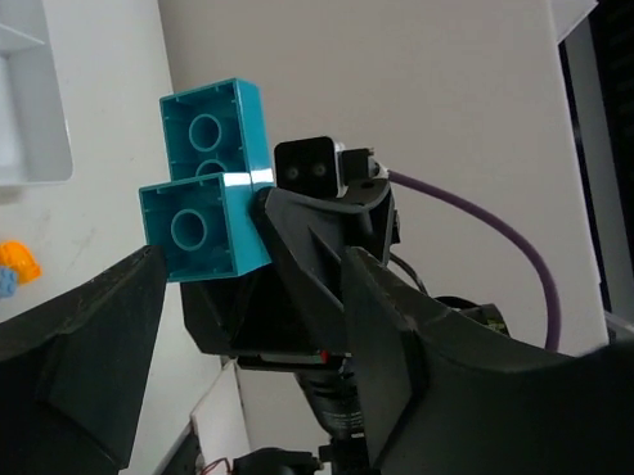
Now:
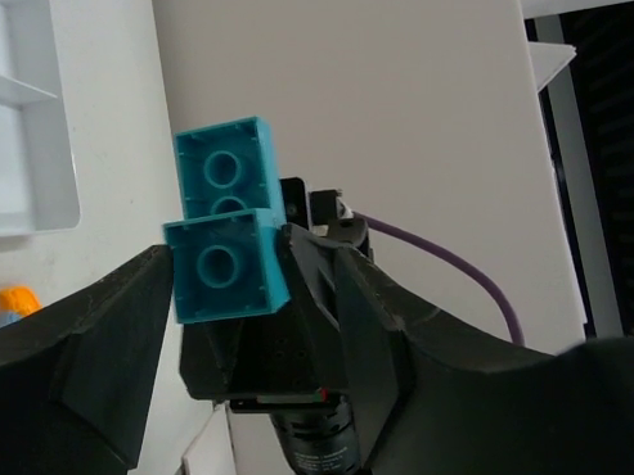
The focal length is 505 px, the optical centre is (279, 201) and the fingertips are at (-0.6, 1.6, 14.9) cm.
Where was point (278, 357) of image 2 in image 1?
[285, 317]
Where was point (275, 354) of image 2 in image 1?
[282, 314]
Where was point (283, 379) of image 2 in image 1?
[289, 338]
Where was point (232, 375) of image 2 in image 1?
[237, 332]
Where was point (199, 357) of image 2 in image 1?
[202, 314]
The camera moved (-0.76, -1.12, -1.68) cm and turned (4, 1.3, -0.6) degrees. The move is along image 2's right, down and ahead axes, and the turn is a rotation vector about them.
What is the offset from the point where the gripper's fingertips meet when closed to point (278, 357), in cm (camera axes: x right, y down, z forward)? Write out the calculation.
Match in image 1: (285, 317)
Lens distortion: small
With the camera's turn undone = (285, 317) rotated by (-4, -1.3, 0.6) degrees = (272, 355)
Shift in x = 272 − 278 = -6 px, too small to triangulate
Depth ≈ 22.6 cm
Right of the camera = (x − centre x) × depth / focal length = (278 − 279) × 22.6 / 505 = 0.0 cm
Down from the camera = (y − centre y) × depth / focal length = (357 − 201) × 22.6 / 505 = 7.0 cm
Offset = (right, down, depth) − fingertips = (0.0, 7.0, 22.6) − (-0.6, 1.6, 14.9) = (0.6, 5.4, 7.7) cm
If I closed now, would that point be between the fingertips? no
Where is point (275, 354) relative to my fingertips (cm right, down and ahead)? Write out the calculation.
Match in image 1: (282, 314)
Lens distortion: small
With the camera's turn undone = (282, 314) rotated by (-4, -1.3, 0.6) degrees = (269, 352)
Shift in x = 269 − 275 = -6 px, too small to triangulate
Depth ≈ 22.7 cm
Right of the camera = (x − centre x) × depth / focal length = (275 − 279) × 22.7 / 505 = -0.2 cm
Down from the camera = (y − centre y) × depth / focal length = (354 − 201) × 22.7 / 505 = 6.9 cm
Offset = (right, down, depth) − fingertips = (-0.2, 6.9, 22.7) − (-0.6, 1.6, 14.9) = (0.4, 5.3, 7.8) cm
If I closed now, would that point be between the fingertips? no
